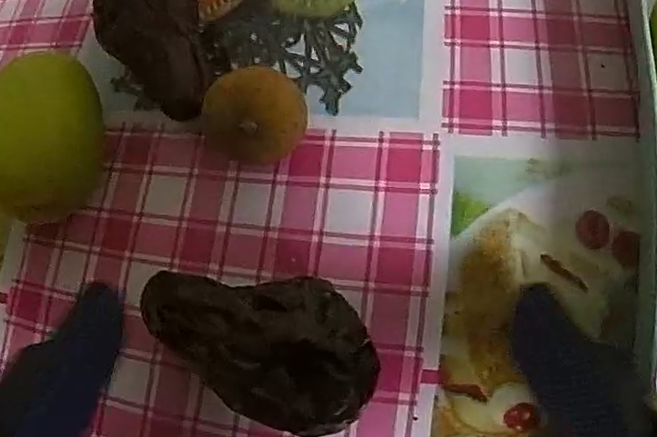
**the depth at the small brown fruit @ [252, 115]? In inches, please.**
Looks like 5.2 in.

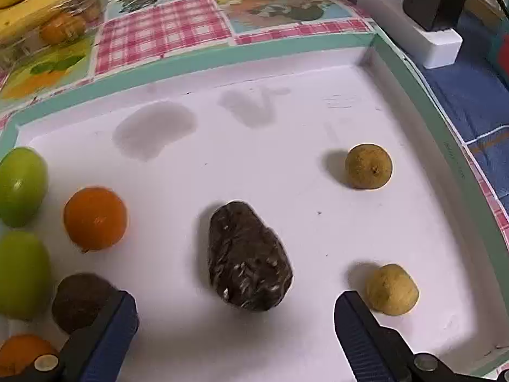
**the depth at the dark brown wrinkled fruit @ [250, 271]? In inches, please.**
Looks like 5.4 in.

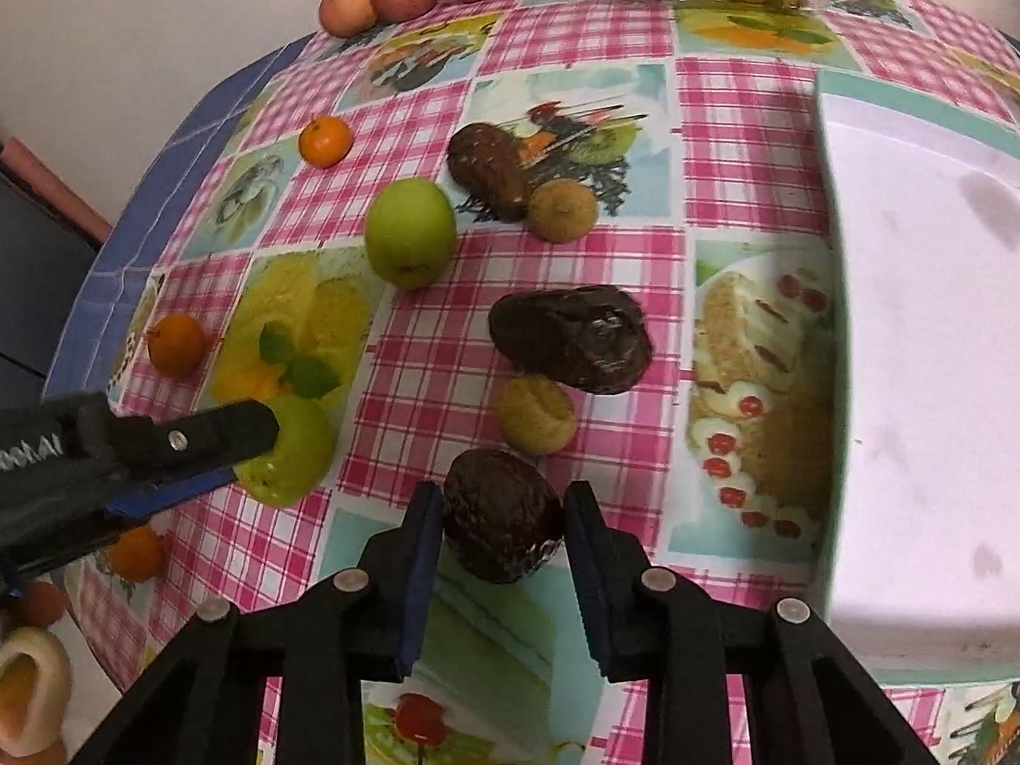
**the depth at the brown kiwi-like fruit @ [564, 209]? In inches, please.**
Looks like 6.2 in.

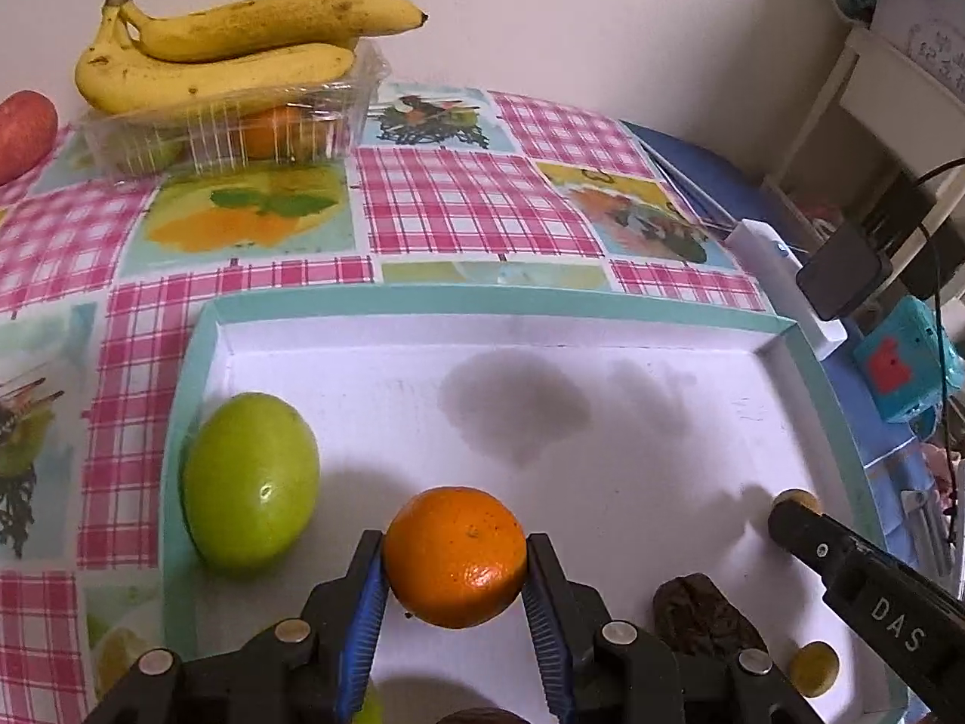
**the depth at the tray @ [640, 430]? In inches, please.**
Looks like 7.1 in.

